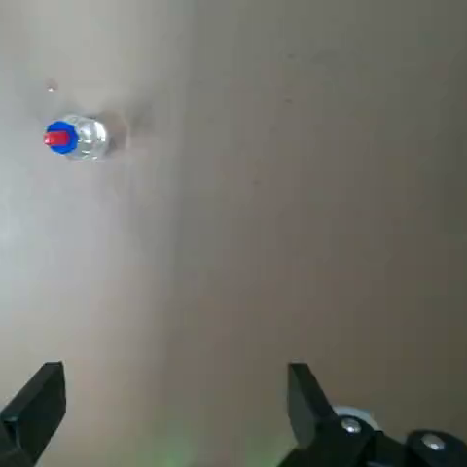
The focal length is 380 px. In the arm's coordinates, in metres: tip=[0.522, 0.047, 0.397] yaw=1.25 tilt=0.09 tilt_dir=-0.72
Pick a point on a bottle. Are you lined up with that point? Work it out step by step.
Bottle: pixel (78, 136)
Going straight down, the gripper lands at: (204, 219)
Error right in the picture ≈ -0.139 m
Error up in the picture ≈ 0.112 m
Picture right, in the arm's axes = (cos(yaw), sin(yaw)) = (cos(1.25), sin(1.25)) = (0.315, 0.949)
Picture up, in the arm's axes = (-sin(yaw), cos(yaw)) = (-0.949, 0.315)
Move = error right × picture right + error up × picture up = -0.139 × (0.315, 0.949) + 0.112 × (-0.949, 0.315) = (-0.150, -0.097) m
Goal = tip + move = (0.522, 0.047) + (-0.150, -0.097) = (0.372, -0.050) m
Distance to move = √((-0.150)² + (-0.097)²) = 0.179 m
Lined up (within 0.02 m)? 0.179 ≥ 0.02, so no
